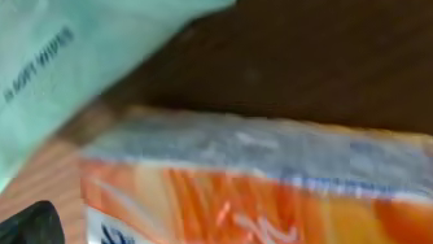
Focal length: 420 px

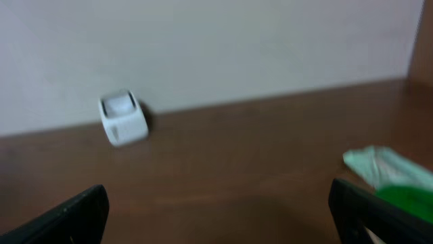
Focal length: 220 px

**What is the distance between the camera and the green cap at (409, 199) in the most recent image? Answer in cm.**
Roughly 19.2 centimeters.

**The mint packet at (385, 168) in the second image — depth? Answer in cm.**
Roughly 29.3 centimeters.

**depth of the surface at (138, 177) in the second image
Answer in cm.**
Looks like 38.8 centimeters.

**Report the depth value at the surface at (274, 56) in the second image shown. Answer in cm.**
About 57.0 centimeters.

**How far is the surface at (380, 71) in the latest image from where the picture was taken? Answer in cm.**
59.9 centimeters, roughly.

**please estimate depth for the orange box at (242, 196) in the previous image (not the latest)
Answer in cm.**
7.9 centimeters or so.

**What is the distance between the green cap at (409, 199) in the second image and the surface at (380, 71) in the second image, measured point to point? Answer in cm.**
Straight line: 53.8 centimeters.

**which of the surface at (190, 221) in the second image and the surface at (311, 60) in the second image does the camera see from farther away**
That would be the surface at (311, 60) in the second image.

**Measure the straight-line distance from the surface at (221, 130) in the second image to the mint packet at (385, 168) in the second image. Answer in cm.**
They're about 29.9 centimeters apart.

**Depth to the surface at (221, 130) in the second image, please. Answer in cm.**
Its depth is about 49.6 centimeters.

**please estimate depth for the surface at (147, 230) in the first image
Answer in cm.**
Roughly 8.6 centimeters.

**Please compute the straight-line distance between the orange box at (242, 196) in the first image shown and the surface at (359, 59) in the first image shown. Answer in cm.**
Looks like 3.9 centimeters.

